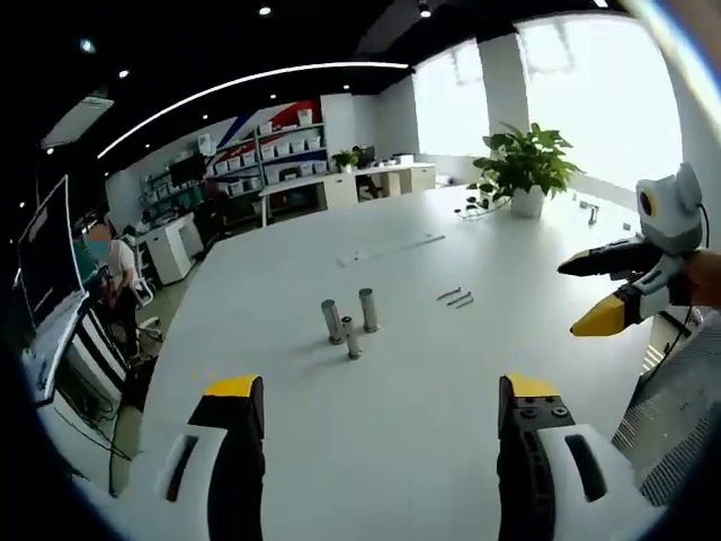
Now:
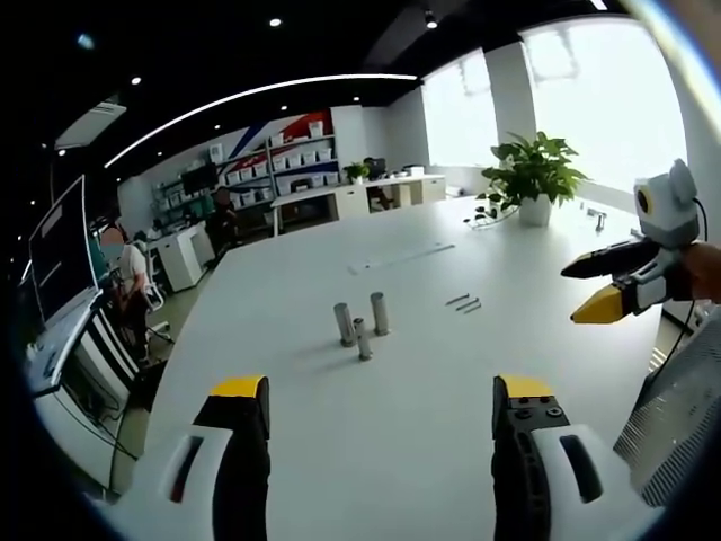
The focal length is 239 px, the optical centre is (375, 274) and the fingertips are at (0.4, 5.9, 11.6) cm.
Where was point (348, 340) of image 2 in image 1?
[337, 338]
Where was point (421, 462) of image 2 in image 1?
[414, 462]
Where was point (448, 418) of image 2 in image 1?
[441, 417]
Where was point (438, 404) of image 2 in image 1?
[431, 402]
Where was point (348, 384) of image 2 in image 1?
[340, 383]
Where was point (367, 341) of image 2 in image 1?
[355, 338]
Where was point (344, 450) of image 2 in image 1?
[336, 450]
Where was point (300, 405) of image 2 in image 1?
[292, 404]
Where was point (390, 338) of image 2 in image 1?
[380, 335]
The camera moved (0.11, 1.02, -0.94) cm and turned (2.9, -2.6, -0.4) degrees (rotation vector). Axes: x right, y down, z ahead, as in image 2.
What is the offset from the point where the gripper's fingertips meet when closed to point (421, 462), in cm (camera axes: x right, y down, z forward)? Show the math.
Match in image 1: (414, 462)
Lens distortion: too large to triangulate
Depth ≈ 17.2 cm
Right of the camera ≈ 4.4 cm
Down from the camera ≈ 17.8 cm
From the fingertips = (right, down, depth) − fingertips = (4.4, 17.8, 17.2) − (0.4, 5.9, 11.6) = (4.0, 11.9, 5.6) cm
Is that point where the fingertips would close? no
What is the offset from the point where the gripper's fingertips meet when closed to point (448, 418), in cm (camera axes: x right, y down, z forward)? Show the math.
Match in image 1: (441, 417)
Lens distortion: significant, but it mostly cancels in the depth
With the camera's turn undone = (441, 417) rotated by (-2.9, 2.6, 0.4) degrees = (454, 437)
Disparity in y = 437 − 418 = 19 px
Pixels from centre = 437 − 274 = 163 px
Depth = (focal length × move down − pixels from centre × move ahead) ÷ disparity = (239 × 1.02 − 163 × (-0.94)) ÷ 19 = (243.78 − (-153.22)) ÷ 19 = 397 ÷ 19 = 20.9 cm
Right of the camera ≈ 7.6 cm
Down from the camera ≈ 15.1 cm
From the fingertips = (right, down, depth) − fingertips = (7.6, 15.1, 20.9) − (0.4, 5.9, 11.6) = (7.2, 9.2, 9.3) cm
Is that point where the fingertips would close? no
